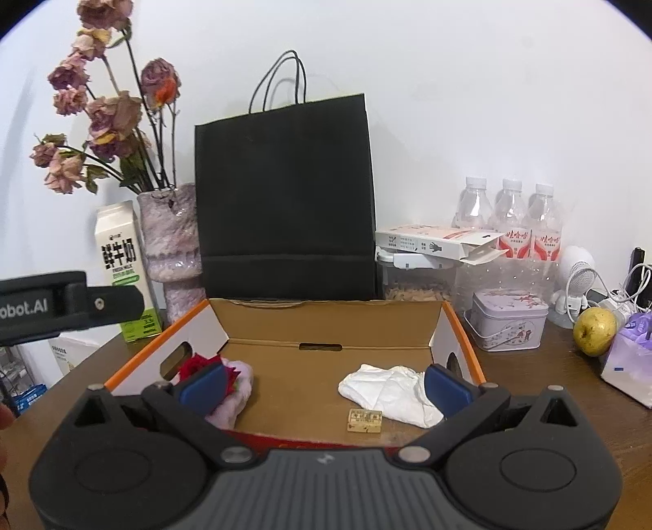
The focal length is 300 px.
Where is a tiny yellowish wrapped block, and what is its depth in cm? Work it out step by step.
Position in the image: (365, 420)
Endpoints: (347, 419), (382, 423)
Span in pixels = sqrt((382 - 347)^2 + (423 - 419)^2) = 35 px
Real span ≈ 3.2 cm
Distance from the camera = focal length * real span / span in pixels = 300 * 3.2 / 35 = 27.4 cm
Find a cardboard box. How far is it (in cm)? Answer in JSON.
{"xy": [334, 322], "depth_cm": 38.8}
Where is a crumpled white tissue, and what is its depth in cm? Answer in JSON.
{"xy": [391, 391], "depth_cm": 29.4}
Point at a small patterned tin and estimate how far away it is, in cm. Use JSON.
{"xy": [509, 326], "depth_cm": 34.2}
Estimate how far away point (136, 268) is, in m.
0.416
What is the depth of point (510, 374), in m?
0.309
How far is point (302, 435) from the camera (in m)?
0.265
